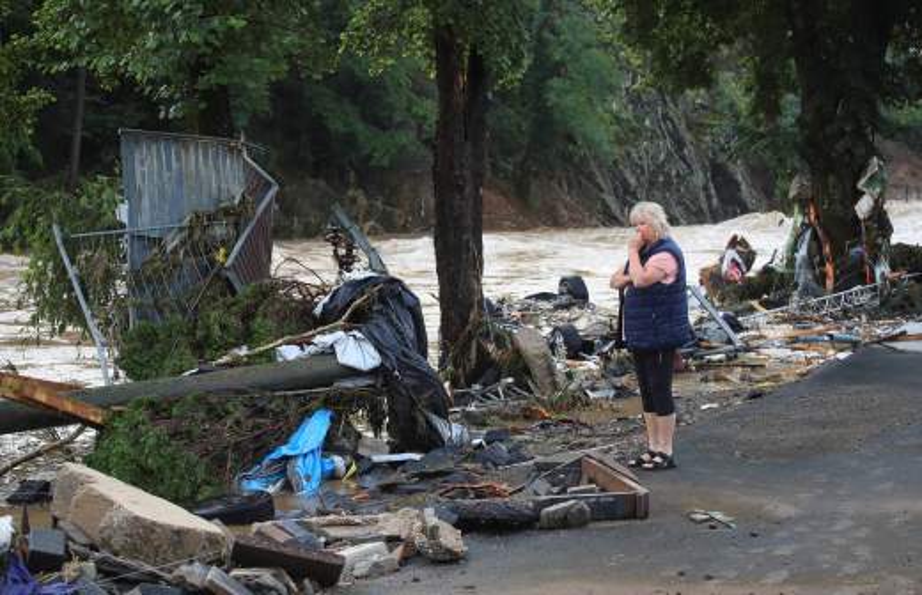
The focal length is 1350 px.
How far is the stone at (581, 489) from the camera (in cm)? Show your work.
Opposite edges: (566, 490), (600, 489)
True span ≈ 20.7 cm
Apparent span = √((600 - 566)² + (490 - 489)²) = 34 px
Distance = focal length × true span / apparent span = 1350 × 20.7 / 34 = 821.9 cm
